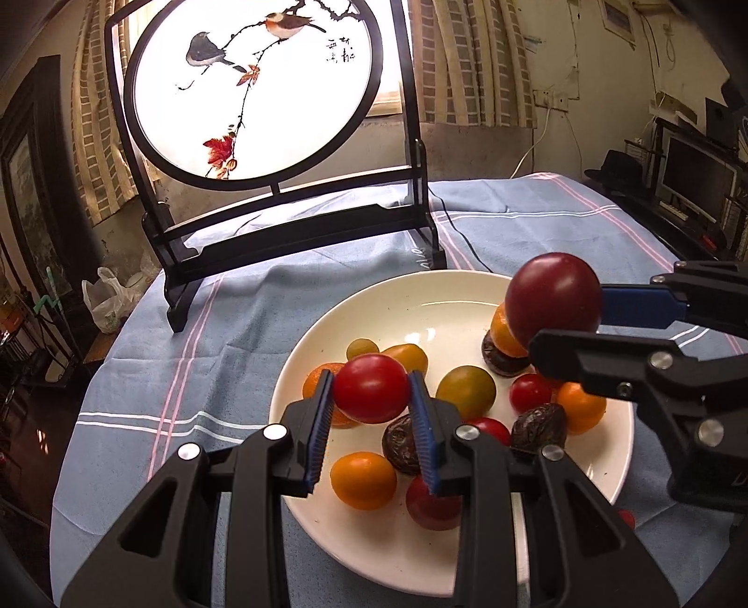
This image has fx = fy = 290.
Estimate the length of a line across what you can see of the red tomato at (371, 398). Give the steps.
Physical size ≈ 2.8 cm
Opposite edges: (366, 354), (375, 423)
Size in the image = √((375 − 366)² + (423 − 354)²) = 70 px
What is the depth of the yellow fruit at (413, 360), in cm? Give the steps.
Physical size ≈ 2.8 cm
Opposite edges: (395, 346), (427, 370)
Size in the image = √((427 − 395)² + (370 − 346)²) = 40 px
Distance = focal length × physical size ÷ size in the image = 290 × 2.8 ÷ 40 = 20.3 cm
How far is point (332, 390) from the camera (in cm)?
10.9
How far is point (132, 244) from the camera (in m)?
0.939
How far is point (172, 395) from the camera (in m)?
0.225
